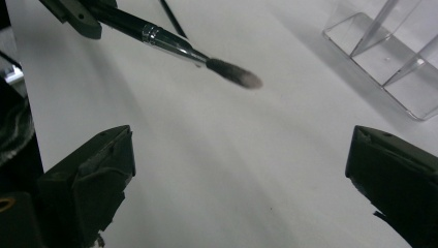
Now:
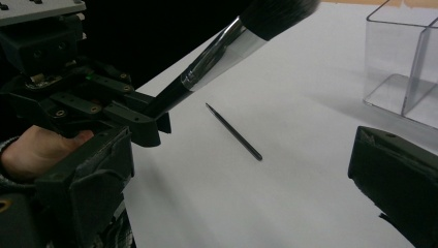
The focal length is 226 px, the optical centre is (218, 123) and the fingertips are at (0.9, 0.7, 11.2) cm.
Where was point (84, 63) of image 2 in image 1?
out of view
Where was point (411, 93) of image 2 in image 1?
[368, 37]
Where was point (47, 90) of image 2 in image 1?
out of view
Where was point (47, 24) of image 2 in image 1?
out of view
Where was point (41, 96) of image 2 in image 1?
out of view
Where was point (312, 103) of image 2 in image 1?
[273, 20]
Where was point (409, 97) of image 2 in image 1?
[364, 41]
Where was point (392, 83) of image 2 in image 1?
[355, 21]
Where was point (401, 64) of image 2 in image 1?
[373, 4]
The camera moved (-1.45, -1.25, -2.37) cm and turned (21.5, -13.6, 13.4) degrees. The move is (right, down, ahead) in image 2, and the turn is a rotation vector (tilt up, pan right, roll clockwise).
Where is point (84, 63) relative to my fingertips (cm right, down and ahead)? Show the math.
In image 1: out of view, so can't triangulate
Depth: about 19.9 cm
Right of the camera: about -12.0 cm
Down from the camera: about -5.4 cm
From the fingertips = (right, down, depth) - fingertips = (-12.0, -5.4, 19.9) - (0.9, 0.7, 11.2) = (-12.9, -6.1, 8.7) cm
Between the fingers? no
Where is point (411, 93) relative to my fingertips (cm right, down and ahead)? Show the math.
In image 1: (368, 37)
Lens distortion: small, but the point shifts too little to triangulate reliably
Depth: about 20.1 cm
Right of the camera: about 17.4 cm
Down from the camera: about -2.7 cm
From the fingertips = (right, down, depth) - fingertips = (17.4, -2.7, 20.1) - (0.9, 0.7, 11.2) = (16.5, -3.4, 8.9) cm
Between the fingers? no
